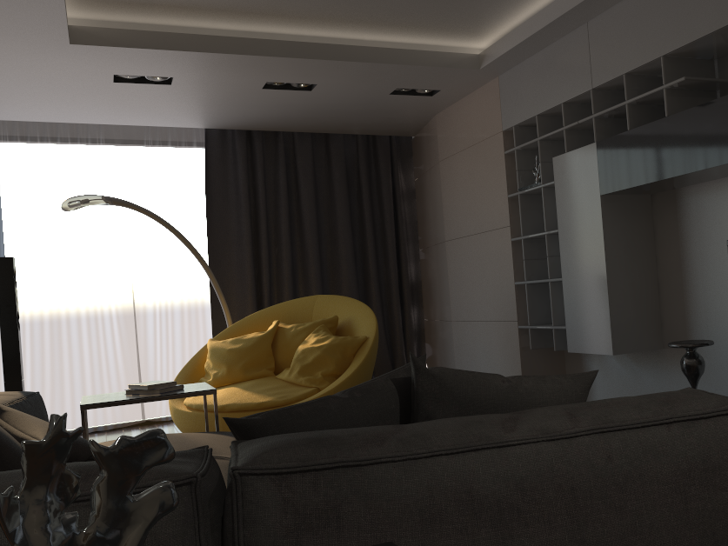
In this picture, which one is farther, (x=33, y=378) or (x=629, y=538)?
(x=33, y=378)

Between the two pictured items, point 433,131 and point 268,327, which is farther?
point 433,131

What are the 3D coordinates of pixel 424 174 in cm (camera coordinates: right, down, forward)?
(58, -93, 721)

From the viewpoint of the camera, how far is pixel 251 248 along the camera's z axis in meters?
6.94

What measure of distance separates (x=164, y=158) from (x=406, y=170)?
2245 mm

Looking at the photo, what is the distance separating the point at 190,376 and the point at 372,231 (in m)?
2.54

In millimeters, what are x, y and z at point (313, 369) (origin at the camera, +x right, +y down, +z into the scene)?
(-318, 622, 4974)

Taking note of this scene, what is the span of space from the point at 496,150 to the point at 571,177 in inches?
40.7

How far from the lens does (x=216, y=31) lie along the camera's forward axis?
4.94 m

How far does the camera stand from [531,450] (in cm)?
137

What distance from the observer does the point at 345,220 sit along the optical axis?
7305 millimetres

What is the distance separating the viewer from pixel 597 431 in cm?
140

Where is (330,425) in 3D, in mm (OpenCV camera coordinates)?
(-68, 322, 1629)

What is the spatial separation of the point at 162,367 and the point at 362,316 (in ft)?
8.12

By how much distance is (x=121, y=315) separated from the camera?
271 inches

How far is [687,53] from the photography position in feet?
12.6

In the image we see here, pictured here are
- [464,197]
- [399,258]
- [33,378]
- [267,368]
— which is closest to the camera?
[267,368]

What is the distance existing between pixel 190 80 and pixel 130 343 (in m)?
2.59

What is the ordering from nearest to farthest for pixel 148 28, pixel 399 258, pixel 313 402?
pixel 313 402, pixel 148 28, pixel 399 258

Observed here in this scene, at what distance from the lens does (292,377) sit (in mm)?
4990

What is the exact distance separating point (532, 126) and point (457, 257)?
142 centimetres

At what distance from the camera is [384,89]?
5767mm

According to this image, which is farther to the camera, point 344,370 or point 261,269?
point 261,269
